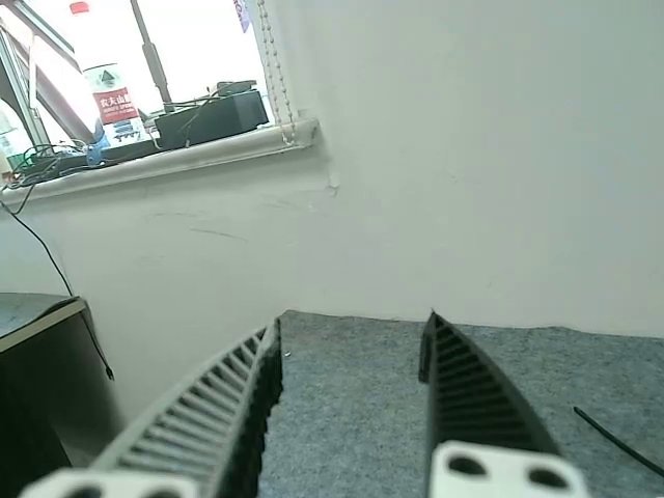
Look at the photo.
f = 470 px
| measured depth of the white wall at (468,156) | 50.4 cm |
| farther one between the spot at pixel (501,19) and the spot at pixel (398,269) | the spot at pixel (398,269) |
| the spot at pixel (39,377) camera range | 119.8 cm |
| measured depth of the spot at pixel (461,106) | 49.2 cm |
